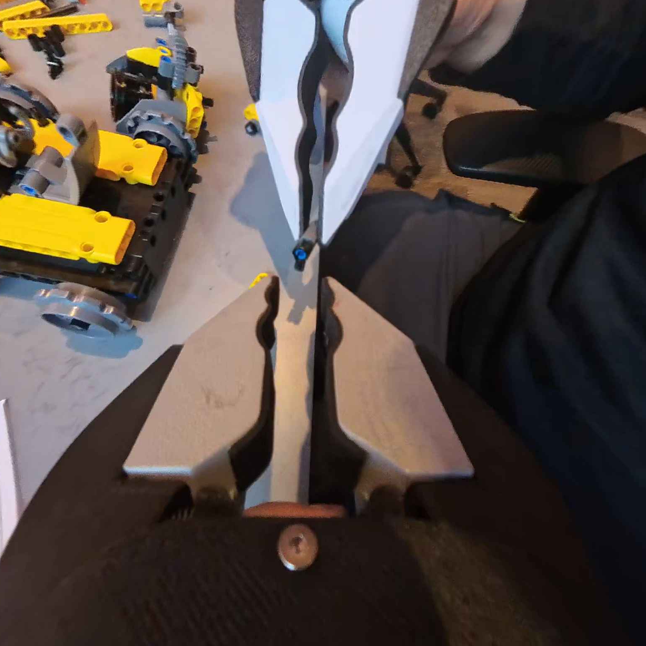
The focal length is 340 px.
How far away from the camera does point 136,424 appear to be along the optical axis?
0.07m

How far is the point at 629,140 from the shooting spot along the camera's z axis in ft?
1.18

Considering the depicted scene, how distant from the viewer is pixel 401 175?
113.0 centimetres

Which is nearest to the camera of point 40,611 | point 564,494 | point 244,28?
point 40,611

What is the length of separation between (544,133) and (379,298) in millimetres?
233

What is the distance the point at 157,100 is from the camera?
0.619ft

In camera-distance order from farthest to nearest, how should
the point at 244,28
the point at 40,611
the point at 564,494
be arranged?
the point at 564,494 → the point at 244,28 → the point at 40,611

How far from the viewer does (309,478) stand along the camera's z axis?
0.17 meters

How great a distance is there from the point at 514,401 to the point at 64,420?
255 millimetres

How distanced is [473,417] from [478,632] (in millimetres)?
39

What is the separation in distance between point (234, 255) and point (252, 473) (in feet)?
0.48

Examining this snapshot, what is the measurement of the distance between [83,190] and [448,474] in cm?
17.6

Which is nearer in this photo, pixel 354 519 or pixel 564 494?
pixel 354 519

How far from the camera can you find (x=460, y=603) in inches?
1.86

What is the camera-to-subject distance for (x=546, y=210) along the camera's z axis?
41.0cm

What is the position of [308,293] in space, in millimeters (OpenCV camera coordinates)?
(-10, -18, 197)

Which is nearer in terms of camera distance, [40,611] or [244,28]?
[40,611]

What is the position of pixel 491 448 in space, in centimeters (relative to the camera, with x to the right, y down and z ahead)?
(3.3, 2.5, 7.1)

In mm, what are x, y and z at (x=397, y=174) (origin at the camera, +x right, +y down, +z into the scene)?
(251, -521, 1173)

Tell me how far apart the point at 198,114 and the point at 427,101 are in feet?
4.73

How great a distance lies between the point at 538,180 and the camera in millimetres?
332

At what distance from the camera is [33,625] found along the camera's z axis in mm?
41
